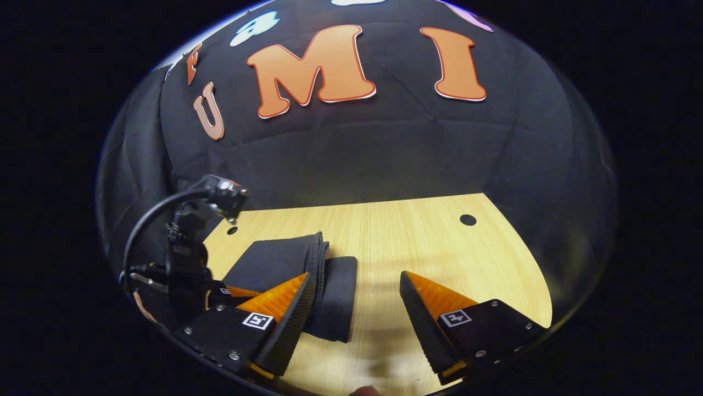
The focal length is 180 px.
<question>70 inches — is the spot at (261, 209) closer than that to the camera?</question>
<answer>yes</answer>
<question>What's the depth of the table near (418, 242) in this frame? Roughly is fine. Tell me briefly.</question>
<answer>About 17 inches.</answer>
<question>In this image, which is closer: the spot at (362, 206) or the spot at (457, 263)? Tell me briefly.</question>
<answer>The spot at (457, 263) is in front.</answer>
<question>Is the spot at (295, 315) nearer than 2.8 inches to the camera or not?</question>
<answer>no</answer>
